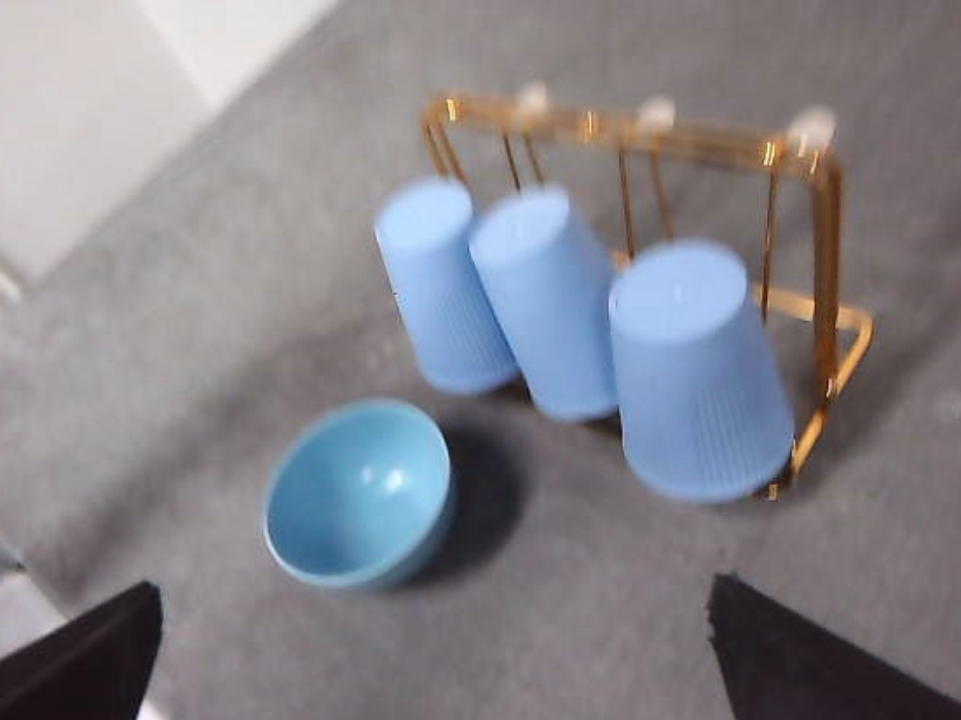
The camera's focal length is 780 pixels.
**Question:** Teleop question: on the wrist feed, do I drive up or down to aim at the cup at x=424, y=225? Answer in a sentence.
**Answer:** Nudge it up.

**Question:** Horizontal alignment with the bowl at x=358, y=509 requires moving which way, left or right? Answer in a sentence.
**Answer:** It's left for the bowl at x=358, y=509.

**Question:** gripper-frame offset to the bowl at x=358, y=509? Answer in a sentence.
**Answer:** Move 0.051 meters left, 0.170 meters down and 0.350 meters forward.

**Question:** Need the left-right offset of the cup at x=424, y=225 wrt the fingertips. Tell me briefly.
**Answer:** Roughly 0.006 meters left for the cup at x=424, y=225.

